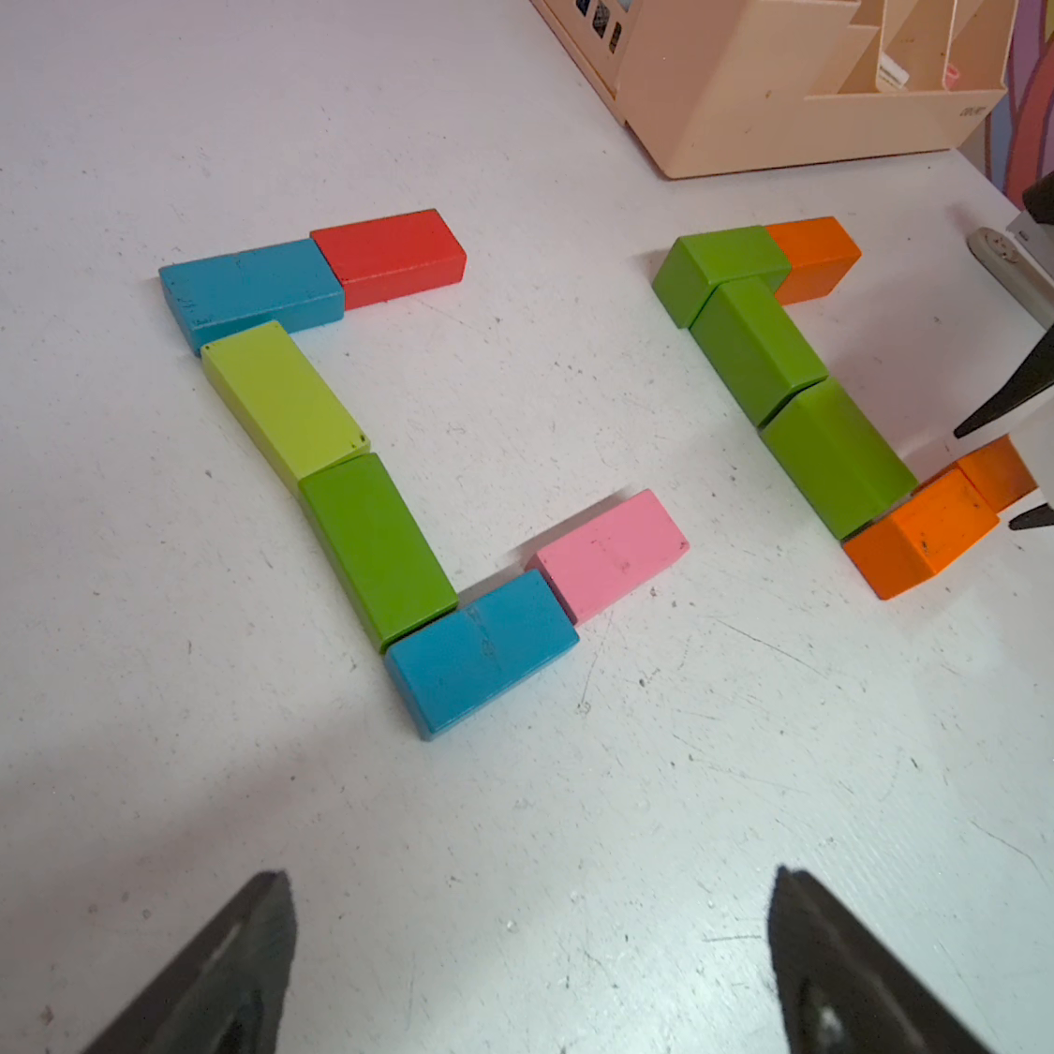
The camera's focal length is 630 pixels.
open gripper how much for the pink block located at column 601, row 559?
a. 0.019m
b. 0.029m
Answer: b
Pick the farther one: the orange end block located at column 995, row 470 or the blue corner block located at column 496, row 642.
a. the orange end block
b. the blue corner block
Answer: a
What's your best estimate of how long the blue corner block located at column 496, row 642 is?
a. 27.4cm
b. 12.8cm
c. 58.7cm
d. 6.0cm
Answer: d
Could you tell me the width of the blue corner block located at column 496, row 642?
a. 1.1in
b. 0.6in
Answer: a
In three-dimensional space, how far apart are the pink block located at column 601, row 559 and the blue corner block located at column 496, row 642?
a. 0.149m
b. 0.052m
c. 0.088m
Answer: b
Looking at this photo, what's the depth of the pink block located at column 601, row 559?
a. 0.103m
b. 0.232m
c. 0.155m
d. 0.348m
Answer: b
